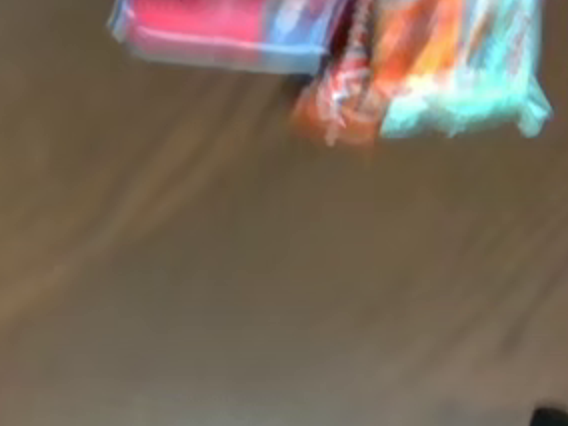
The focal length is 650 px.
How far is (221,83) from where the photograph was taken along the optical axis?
40.8cm

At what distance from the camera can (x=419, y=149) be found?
403 mm

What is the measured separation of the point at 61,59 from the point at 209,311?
19.0 centimetres

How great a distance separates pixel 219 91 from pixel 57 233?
137 millimetres

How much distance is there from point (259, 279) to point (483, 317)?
130mm

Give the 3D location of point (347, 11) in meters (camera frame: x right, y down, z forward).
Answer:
(0.033, -0.112, 0.376)

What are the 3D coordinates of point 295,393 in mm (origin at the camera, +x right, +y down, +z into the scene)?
(5, 107, 389)

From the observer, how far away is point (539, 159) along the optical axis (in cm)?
40.1

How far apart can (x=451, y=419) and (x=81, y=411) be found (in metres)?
0.22

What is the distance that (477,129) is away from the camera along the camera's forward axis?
0.40 m

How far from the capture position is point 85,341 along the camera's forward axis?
393 millimetres

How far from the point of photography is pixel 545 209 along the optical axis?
1.308ft

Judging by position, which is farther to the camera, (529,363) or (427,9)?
(529,363)

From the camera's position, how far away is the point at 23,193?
0.40m

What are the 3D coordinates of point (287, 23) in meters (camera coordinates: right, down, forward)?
(0.000, -0.102, 0.357)

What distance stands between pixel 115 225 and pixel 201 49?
0.393ft

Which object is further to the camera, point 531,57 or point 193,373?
point 193,373

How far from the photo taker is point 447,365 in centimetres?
39.0

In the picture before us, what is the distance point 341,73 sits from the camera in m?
0.37

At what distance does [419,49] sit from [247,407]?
0.22m

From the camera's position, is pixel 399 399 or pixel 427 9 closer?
pixel 427 9
